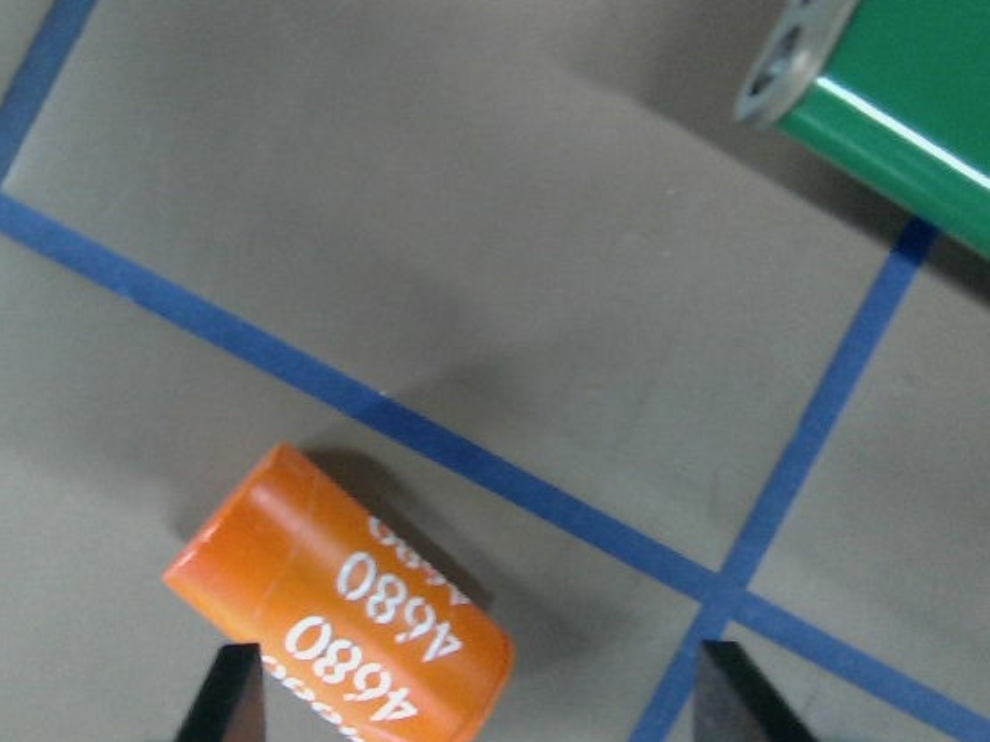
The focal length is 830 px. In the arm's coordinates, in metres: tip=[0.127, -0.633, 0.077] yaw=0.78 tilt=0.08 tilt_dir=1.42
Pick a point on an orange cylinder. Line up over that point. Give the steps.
Orange cylinder: at (365, 631)
Going straight down, the gripper lands at: (455, 575)
Offset right in the picture ≈ -0.023 m
Offset up in the picture ≈ -0.006 m
Picture right, in the arm's axes = (cos(yaw), sin(yaw)) = (cos(0.78), sin(0.78)) = (0.711, 0.703)
Picture up, in the arm's axes = (-sin(yaw), cos(yaw)) = (-0.703, 0.711)
Move = offset right · picture right + offset up · picture up = -0.023 · (0.711, 0.703) + (-0.006) · (-0.703, 0.711) = (-0.012, -0.020) m
Goal = tip + move = (0.127, -0.633) + (-0.012, -0.020) = (0.115, -0.653) m
Distance to move = √((-0.012)² + (-0.020)²) = 0.023 m
Lined up already (within 0.02 m)? 0.023 ≥ 0.02, so no
